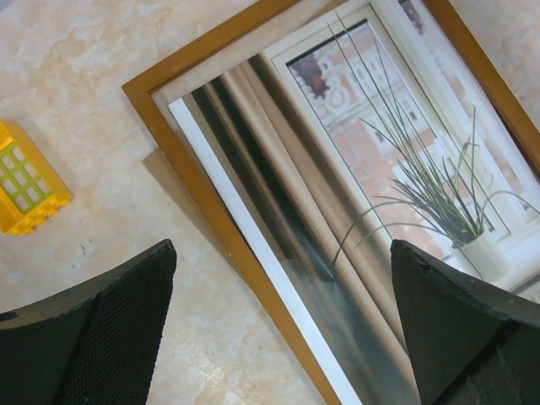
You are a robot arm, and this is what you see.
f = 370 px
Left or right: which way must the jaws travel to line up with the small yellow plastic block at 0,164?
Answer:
left
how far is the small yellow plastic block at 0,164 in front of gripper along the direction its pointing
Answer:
around 0.197 m
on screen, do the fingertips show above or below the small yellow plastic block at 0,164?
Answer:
below
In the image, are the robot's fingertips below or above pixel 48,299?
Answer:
above
